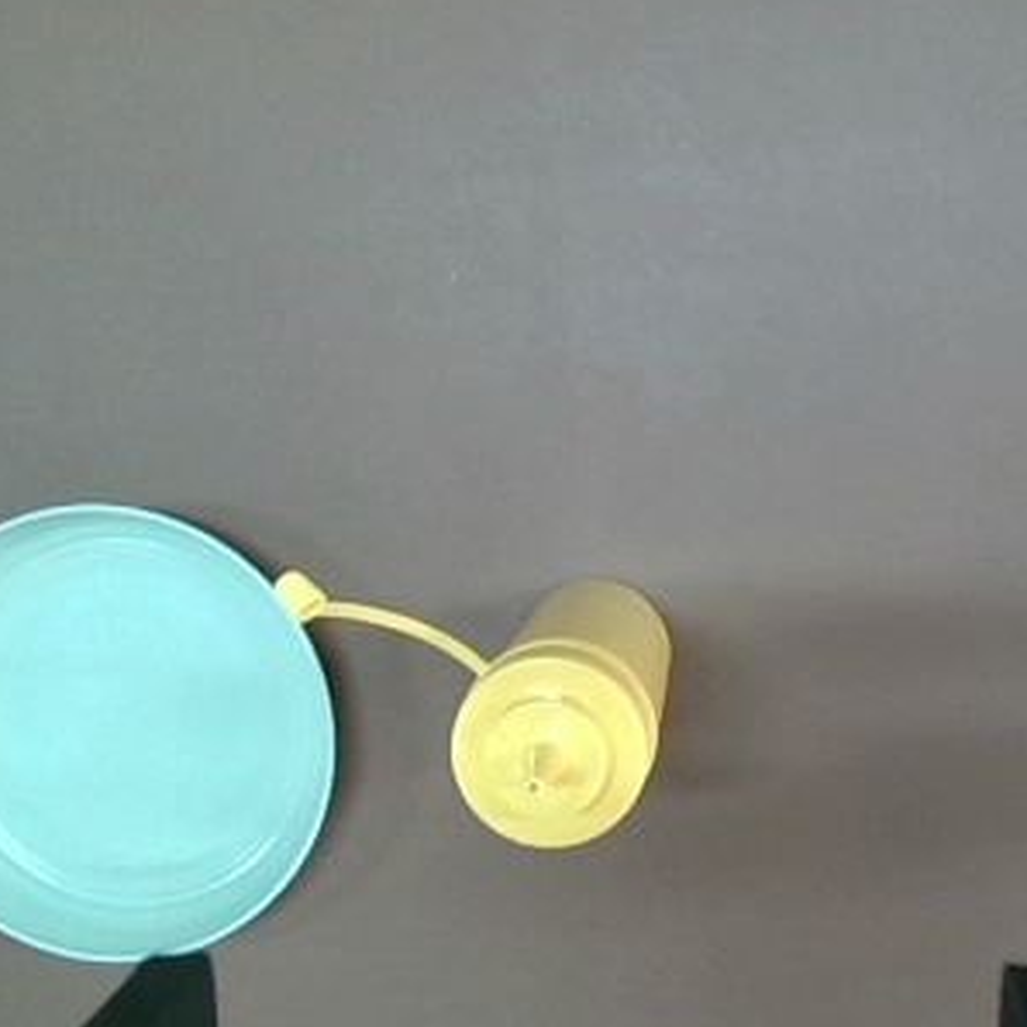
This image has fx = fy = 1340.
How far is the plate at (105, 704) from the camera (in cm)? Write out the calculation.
Physical size ≈ 19.7 cm
Opposite edges: (105, 508), (105, 959)
Size in the image = 959 - 508 = 451 px
Depth = focal length · physical size / size in the image = 1340 · 19.7 / 451 = 58.5 cm
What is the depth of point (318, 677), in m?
0.561
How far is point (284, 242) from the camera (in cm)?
56.5
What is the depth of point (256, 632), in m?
0.570
